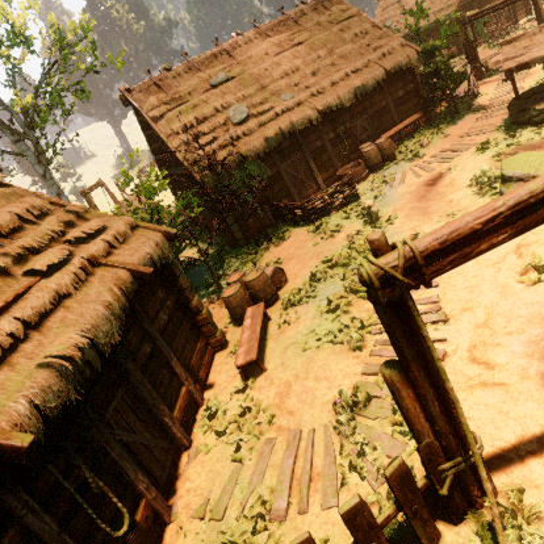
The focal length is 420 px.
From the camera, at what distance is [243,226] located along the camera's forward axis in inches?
708

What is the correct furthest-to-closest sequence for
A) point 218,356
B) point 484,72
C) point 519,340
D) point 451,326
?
point 484,72 > point 218,356 > point 451,326 > point 519,340

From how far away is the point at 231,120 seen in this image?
1735cm

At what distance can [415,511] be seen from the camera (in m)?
4.95

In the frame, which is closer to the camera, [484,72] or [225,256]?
[225,256]

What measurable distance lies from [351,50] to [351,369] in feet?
53.9

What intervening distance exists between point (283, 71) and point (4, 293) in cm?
1572

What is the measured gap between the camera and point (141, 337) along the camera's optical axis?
8.76 metres

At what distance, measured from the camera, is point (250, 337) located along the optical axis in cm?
1015

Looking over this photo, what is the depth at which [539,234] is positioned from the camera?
8.99 metres

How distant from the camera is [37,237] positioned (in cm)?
836

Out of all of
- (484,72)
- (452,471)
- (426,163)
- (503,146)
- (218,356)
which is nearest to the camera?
(452,471)

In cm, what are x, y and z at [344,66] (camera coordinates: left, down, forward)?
(-340, -959, 1863)

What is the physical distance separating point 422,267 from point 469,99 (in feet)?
63.6

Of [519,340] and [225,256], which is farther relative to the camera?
[225,256]

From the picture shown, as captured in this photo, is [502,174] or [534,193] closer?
[534,193]

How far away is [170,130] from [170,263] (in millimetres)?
9426

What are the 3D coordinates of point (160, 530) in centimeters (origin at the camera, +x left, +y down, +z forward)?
(181, 419, 739)

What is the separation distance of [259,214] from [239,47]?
8530mm

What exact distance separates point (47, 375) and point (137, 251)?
378cm

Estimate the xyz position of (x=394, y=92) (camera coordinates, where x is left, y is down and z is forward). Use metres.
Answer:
(-5.97, -8.73, 19.47)

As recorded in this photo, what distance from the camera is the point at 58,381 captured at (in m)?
6.02

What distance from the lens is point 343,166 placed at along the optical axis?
19.2 metres
